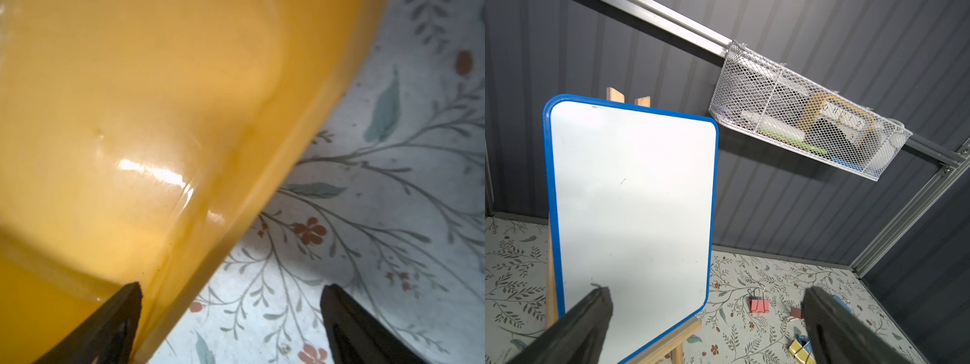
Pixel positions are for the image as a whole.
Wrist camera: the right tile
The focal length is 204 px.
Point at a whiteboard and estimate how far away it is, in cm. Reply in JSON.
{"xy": [631, 205], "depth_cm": 23.7}
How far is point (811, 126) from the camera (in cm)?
38.4
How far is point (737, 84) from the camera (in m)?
0.345
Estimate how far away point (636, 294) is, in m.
0.262
